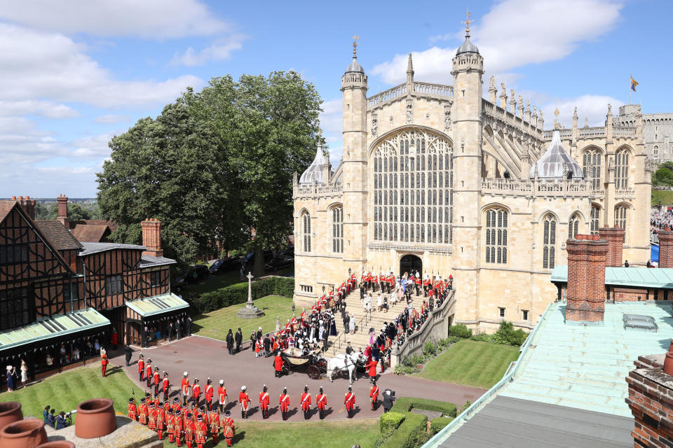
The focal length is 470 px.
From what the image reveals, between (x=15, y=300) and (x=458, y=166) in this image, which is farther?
(x=458, y=166)

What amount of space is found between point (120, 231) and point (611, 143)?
4423 centimetres

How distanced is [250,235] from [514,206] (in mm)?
25034

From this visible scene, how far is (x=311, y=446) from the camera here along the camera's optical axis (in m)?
17.2

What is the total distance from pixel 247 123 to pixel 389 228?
15678 millimetres

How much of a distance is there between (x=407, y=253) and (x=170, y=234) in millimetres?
17688

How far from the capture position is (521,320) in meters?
32.3

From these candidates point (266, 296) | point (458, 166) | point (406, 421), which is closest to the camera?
point (406, 421)

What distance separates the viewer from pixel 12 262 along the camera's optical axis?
23172 millimetres

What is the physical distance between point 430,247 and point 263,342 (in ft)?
47.6

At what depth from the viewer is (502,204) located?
32.2 meters

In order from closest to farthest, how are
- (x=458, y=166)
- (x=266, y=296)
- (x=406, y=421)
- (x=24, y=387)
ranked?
1. (x=406, y=421)
2. (x=24, y=387)
3. (x=458, y=166)
4. (x=266, y=296)

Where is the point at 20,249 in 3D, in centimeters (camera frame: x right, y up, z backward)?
(-1575, -128, -2355)

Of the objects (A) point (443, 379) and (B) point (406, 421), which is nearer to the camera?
(B) point (406, 421)

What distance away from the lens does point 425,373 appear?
81.7 feet

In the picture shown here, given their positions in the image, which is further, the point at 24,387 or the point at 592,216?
the point at 592,216

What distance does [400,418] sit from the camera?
1672 centimetres

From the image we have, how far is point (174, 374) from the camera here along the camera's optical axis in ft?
79.7

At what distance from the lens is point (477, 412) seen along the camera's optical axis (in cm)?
967

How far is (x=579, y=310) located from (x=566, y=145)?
117ft

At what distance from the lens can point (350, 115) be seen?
3688cm

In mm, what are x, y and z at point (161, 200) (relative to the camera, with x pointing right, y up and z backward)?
(-12696, 1705, -34281)

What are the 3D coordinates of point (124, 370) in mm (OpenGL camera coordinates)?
(-11212, -7765, -24969)
